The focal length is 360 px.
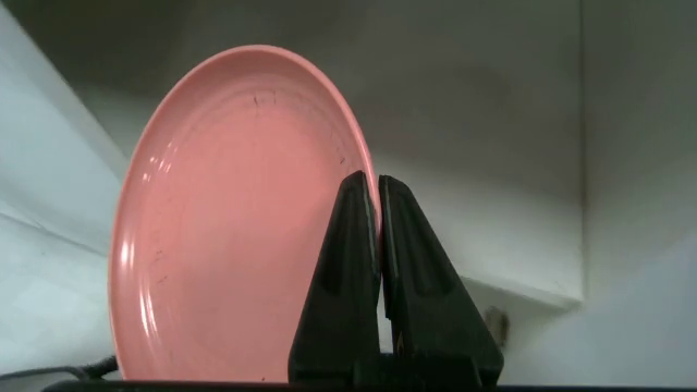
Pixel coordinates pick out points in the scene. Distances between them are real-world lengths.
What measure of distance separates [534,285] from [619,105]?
17.2cm

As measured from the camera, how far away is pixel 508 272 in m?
0.26

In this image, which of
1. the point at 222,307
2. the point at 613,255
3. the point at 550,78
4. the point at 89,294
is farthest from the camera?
the point at 89,294

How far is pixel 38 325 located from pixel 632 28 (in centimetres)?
97.3

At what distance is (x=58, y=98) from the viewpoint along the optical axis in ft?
0.85

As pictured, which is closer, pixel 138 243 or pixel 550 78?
pixel 138 243

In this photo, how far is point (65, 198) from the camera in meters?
0.43

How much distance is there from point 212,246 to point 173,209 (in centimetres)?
3.3

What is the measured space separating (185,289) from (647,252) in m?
0.27

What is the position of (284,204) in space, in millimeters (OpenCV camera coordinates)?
(-27, 4, 154)

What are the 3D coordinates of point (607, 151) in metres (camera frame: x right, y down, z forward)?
(0.212, -0.035, 0.288)

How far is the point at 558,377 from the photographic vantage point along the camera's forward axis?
0.27 m

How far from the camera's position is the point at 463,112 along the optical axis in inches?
13.94

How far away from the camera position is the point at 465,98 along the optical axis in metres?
0.36

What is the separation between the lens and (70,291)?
69.3cm

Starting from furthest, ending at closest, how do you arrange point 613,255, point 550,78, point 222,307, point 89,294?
point 89,294
point 550,78
point 613,255
point 222,307

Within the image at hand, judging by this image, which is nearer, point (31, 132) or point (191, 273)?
point (191, 273)

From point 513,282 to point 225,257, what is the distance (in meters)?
0.21

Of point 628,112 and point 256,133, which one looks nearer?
point 256,133

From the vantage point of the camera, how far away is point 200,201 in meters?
0.18

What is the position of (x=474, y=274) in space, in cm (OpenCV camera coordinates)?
(9.5, 6.0, 26.6)

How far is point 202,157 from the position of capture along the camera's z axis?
0.18m

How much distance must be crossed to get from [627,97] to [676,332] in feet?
0.62
